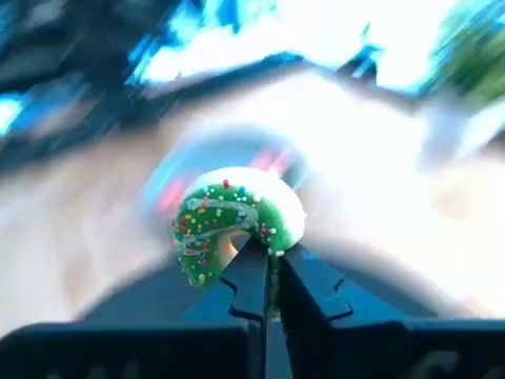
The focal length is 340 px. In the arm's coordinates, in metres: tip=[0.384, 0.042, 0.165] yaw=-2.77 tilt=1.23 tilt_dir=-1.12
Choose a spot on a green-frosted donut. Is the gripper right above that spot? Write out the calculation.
Green-frosted donut: at (230, 220)
Spot straight below the gripper: (275, 249)
Gap right in the image ≈ -0.011 m
Gap up in the image ≈ -0.002 m
Image right, in the arm's axes = (cos(yaw), sin(yaw)) = (cos(-2.77), sin(-2.77)) = (-0.932, -0.363)
Image up, in the arm's axes = (-sin(yaw), cos(yaw)) = (0.363, -0.932)
Move = gap right × image right + gap up × image up = -0.011 × (-0.932, -0.363) + (-0.002) × (0.363, -0.932) = (0.010, 0.006) m
New position = tip + move = (0.384, 0.042) + (0.010, 0.006) = (0.394, 0.048) m
Length of the move = √(0.010² + 0.006²) = 0.012 m
Lined up (within 0.02 m)? 0.012 < 0.02, so yes
